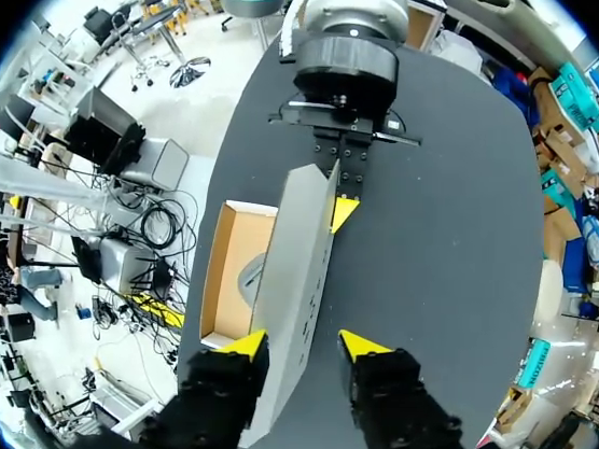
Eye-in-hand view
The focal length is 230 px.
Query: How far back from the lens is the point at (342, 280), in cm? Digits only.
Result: 30
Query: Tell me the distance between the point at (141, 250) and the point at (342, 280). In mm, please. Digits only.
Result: 1047
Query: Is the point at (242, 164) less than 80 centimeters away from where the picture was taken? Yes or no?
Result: Yes.
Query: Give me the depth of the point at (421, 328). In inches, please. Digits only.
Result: 11
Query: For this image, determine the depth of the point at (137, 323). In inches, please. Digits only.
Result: 40
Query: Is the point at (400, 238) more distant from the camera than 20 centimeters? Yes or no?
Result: Yes.
